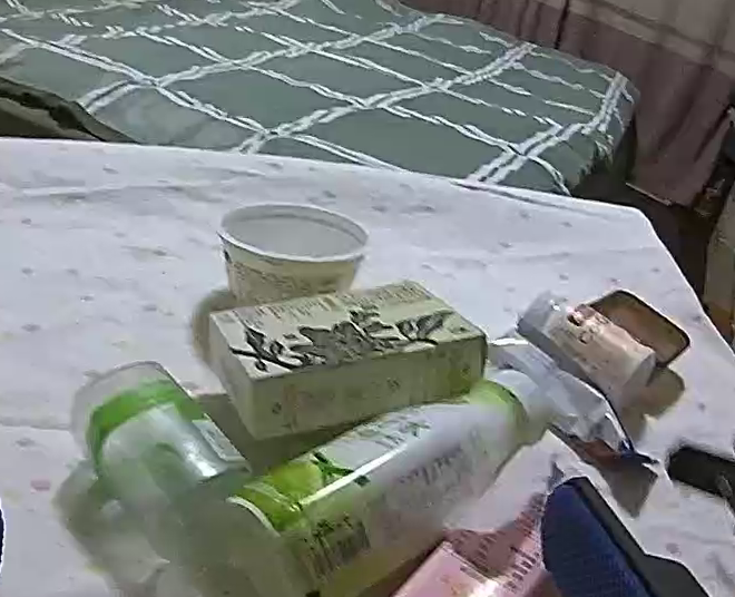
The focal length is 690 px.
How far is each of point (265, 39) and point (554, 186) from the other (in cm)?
91.8

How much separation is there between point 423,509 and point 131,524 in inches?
4.89

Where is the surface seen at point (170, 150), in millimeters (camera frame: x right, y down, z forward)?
(-159, -122, 535)

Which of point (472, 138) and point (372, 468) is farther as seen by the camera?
point (472, 138)

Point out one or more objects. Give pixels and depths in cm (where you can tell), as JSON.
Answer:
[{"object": "white paper cup", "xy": [293, 263], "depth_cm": 36.7}, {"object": "green-patterned box", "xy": [349, 358], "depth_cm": 30.3}, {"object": "clear cup", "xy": [148, 430]}, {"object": "green checked cover", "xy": [248, 51], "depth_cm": 156.8}]

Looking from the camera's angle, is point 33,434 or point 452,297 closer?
point 33,434

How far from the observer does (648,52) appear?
281.1cm

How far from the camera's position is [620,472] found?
0.367m

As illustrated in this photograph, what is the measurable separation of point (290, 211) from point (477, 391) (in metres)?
0.193

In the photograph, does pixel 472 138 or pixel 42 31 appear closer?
pixel 472 138

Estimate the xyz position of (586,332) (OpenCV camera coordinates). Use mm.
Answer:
(134, 20, 404)

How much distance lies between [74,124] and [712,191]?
2649 millimetres

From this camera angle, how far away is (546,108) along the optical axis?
5.309 ft

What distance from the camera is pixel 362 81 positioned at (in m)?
1.505

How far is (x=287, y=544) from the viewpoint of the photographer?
0.224 meters

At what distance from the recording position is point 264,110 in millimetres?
1243

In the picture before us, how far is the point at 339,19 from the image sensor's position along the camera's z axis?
6.705 feet

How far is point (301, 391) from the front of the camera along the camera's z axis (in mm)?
294
